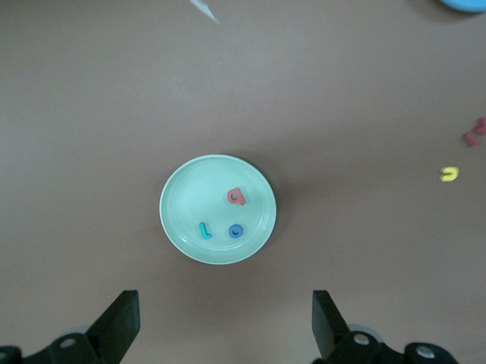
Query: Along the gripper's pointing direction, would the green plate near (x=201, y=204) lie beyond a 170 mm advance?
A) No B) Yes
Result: B
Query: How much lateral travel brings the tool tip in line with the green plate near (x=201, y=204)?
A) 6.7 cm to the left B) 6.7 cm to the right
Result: A
